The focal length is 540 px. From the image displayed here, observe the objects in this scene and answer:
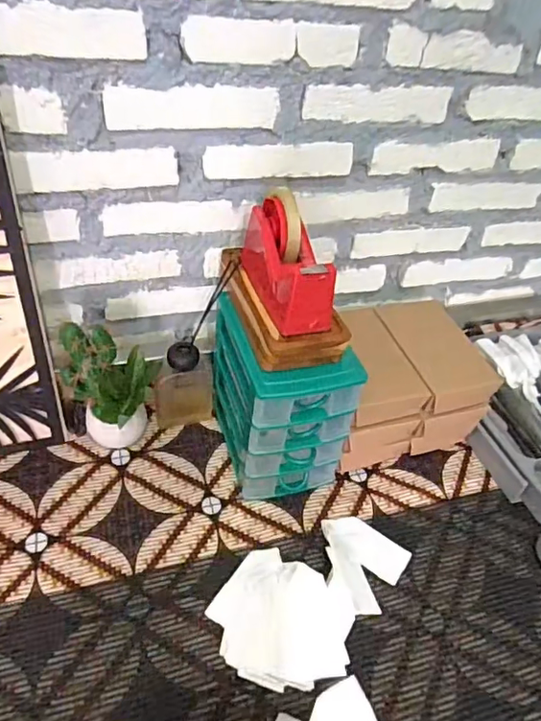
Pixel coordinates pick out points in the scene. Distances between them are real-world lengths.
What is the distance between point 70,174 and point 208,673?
21.79 inches

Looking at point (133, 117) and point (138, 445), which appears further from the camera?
point (138, 445)

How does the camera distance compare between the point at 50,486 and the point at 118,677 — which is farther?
the point at 50,486

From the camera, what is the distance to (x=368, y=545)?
0.68 m

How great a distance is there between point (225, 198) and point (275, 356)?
0.23 meters

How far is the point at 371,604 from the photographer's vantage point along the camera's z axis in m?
0.62

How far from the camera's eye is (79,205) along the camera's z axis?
625 mm

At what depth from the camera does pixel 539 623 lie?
24.81 inches

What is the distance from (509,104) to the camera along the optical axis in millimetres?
722

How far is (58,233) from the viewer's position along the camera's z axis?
63.8 cm

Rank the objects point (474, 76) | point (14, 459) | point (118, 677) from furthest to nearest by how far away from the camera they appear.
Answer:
point (14, 459) → point (474, 76) → point (118, 677)

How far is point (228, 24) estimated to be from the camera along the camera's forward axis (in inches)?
21.58

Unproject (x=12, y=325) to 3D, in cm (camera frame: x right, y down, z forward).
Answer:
(-30.5, -4.1, 64.1)

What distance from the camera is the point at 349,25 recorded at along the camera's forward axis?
59.0 cm

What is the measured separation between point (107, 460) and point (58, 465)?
66 millimetres

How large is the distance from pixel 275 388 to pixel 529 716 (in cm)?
43.0

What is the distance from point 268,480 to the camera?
0.72 metres

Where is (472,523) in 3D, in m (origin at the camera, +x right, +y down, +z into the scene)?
(0.273, 0.221, 0.730)

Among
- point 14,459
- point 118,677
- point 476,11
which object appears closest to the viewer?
point 118,677

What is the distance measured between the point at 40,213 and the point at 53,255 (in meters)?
0.06

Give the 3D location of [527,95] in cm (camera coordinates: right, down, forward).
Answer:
(34.3, -35.4, 72.3)

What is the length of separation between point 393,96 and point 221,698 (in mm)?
699

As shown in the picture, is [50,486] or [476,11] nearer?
[476,11]
